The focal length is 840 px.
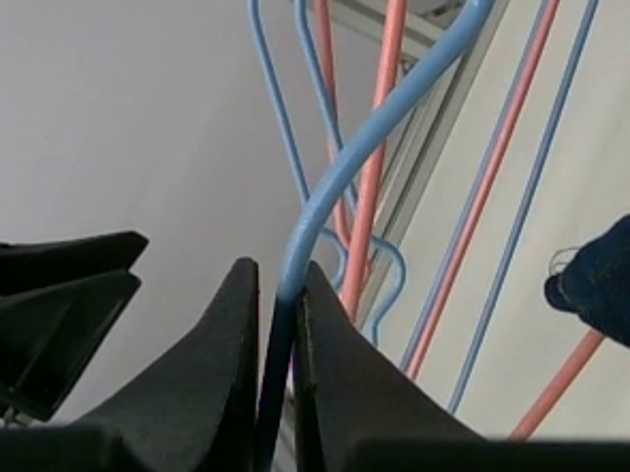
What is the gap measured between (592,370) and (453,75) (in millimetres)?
353

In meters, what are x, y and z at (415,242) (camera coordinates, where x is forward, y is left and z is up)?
(0.861, -0.102, -0.005)

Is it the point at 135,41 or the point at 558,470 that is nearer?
the point at 558,470

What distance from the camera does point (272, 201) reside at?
93.2 centimetres

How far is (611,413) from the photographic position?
59.6 centimetres

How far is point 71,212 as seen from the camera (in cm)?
85.0

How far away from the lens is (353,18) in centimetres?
79.1

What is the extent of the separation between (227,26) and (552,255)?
39.2 cm

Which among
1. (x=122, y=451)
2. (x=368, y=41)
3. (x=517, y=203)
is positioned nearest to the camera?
(x=122, y=451)

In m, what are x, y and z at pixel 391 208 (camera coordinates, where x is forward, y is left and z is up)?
(0.874, -0.080, 0.030)

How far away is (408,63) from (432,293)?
23.1 cm

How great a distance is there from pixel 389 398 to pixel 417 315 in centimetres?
74.7

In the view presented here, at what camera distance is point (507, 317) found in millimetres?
715

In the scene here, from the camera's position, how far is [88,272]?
0.451 m

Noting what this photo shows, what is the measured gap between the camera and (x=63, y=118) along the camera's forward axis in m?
0.810

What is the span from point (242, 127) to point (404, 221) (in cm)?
19.8

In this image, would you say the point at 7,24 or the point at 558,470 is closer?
the point at 558,470

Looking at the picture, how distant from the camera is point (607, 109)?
681mm

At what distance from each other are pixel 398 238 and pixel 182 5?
32.6 cm

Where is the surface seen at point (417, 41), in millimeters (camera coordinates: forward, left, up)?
(820, -102, 194)

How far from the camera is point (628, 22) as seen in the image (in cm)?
68.6

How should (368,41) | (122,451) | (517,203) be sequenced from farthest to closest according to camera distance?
1. (368,41)
2. (517,203)
3. (122,451)

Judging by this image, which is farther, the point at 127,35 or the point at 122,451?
the point at 127,35
